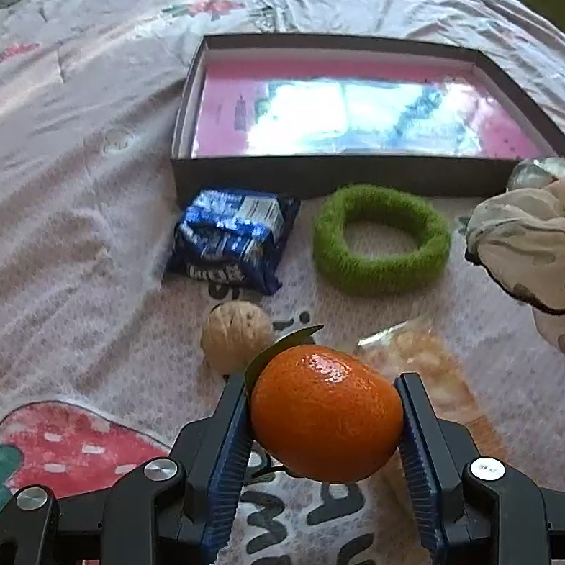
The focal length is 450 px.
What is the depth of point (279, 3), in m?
0.55
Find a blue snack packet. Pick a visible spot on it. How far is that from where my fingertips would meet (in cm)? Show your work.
Where the fingertips would meet: at (328, 385), depth: about 13.1 cm
Blue snack packet: at (229, 239), depth: about 21.6 cm
Forward = object depth - fingertip depth = 21.6 - 13.1 = 8.5 cm
Right of the fingertips: about -4.9 cm
Down from the fingertips: about -5.0 cm
Total distance = sqrt(forward^2 + right^2 + down^2) = sqrt(8.5^2 + (-4.9)^2 + (-5.0)^2) = 11.0 cm
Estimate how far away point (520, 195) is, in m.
0.15
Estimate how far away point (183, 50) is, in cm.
42.2
